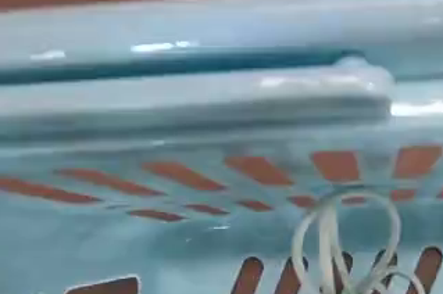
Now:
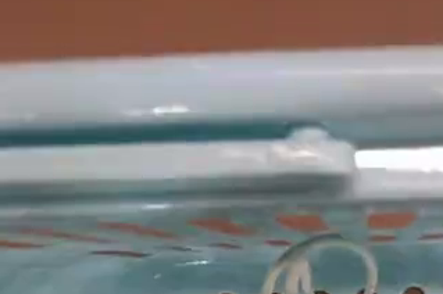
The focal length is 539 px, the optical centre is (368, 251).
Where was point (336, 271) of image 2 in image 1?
[359, 229]
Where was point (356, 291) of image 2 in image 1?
[376, 252]
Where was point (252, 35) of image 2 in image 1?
hidden
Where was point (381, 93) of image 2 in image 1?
[416, 22]
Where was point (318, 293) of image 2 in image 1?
[340, 254]
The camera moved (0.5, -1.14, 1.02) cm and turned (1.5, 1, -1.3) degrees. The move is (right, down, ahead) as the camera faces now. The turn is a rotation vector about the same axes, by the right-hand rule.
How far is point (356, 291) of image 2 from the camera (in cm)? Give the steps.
Same point in image 1: (376, 252)
Lens distortion: small
With the camera's turn undone = (376, 252) rotated by (-1.5, -1, 1.3) degrees = (366, 266)
Shift in y = 266 - 291 = -25 px
Pixels from centre = 266 - 251 = 15 px
Depth = (focal length · move down - pixels from centre · move ahead) / shift = (539 · (-1.14) - 15 · 1.02) / (-25) = (-614.46 - 15.3) / (-25) = -629.76 / (-25) = 25.2 cm
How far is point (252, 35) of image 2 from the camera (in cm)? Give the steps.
Same point in image 1: hidden, so can't triangulate
Estimated depth ≈ 24.4 cm
